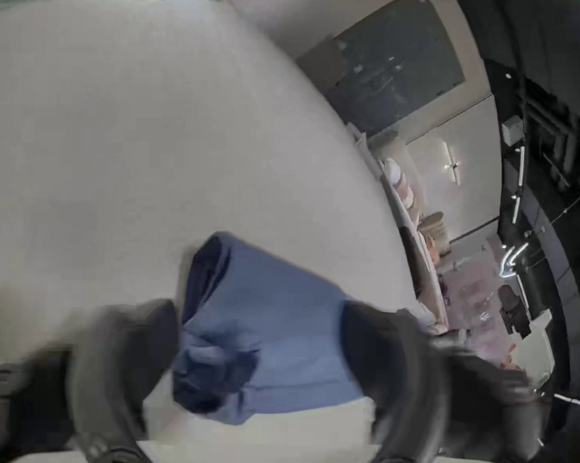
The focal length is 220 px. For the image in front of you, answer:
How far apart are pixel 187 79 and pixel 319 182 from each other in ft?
1.01

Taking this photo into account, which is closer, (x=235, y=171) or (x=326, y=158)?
(x=235, y=171)

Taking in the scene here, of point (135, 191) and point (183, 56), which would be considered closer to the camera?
point (135, 191)

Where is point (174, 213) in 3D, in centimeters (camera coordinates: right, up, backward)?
(-9.2, 1.2, -16.2)

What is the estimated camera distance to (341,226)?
44.7cm

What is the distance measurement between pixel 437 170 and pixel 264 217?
13.766 ft

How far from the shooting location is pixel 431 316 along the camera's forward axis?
245.4 cm

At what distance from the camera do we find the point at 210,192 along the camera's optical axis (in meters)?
0.20

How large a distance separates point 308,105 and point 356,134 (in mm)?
598

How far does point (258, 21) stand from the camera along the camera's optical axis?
167.8 cm

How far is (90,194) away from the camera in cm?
10.8

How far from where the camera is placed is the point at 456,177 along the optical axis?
3435 millimetres

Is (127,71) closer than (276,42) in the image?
Yes

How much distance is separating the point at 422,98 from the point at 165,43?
3373 millimetres

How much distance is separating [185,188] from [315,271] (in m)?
0.20

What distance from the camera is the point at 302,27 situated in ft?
5.83

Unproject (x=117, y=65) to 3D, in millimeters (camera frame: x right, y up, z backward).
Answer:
(-180, 173, -142)

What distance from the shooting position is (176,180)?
17.4cm

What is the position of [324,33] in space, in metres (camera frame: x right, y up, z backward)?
(0.466, 2.193, -1.841)

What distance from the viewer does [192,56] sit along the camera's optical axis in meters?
0.26

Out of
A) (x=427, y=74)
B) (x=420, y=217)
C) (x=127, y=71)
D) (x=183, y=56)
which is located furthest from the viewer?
(x=420, y=217)

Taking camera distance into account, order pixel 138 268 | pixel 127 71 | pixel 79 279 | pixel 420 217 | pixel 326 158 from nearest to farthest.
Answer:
pixel 79 279
pixel 138 268
pixel 127 71
pixel 326 158
pixel 420 217

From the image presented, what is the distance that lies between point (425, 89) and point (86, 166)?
138.07 inches
